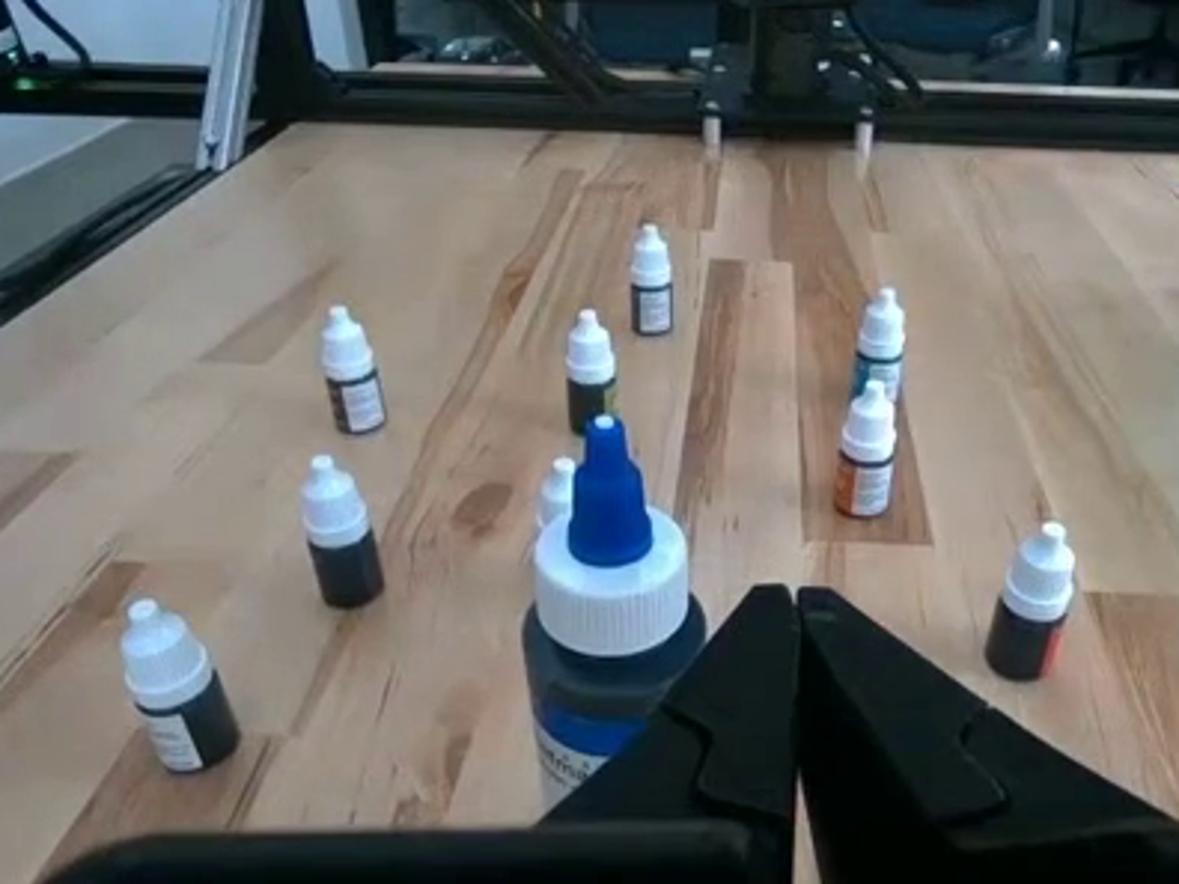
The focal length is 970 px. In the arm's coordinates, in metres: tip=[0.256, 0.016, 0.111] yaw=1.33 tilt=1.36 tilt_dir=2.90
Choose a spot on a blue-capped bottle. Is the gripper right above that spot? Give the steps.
Blue-capped bottle: at (605, 620)
Where the gripper would land: below the image
Gap right in the image ≈ -0.029 m
Gap up in the image ≈ 0.042 m
Image right, in the arm's axes = (cos(yaw), sin(yaw)) = (cos(1.33), sin(1.33)) = (0.238, 0.971)
Image up, in the arm's axes = (-sin(yaw), cos(yaw)) = (-0.971, 0.238)
Move = gap right × image right + gap up × image up = -0.029 × (0.238, 0.971) + 0.042 × (-0.971, 0.238) = (-0.048, -0.018) m
Goal = tip + move = (0.256, 0.016) + (-0.048, -0.018) = (0.208, -0.002) m
Distance to move = √((-0.048)² + (-0.018)²) = 0.051 m
Lined up (within 0.02 m)? 0.051 ≥ 0.02, so no
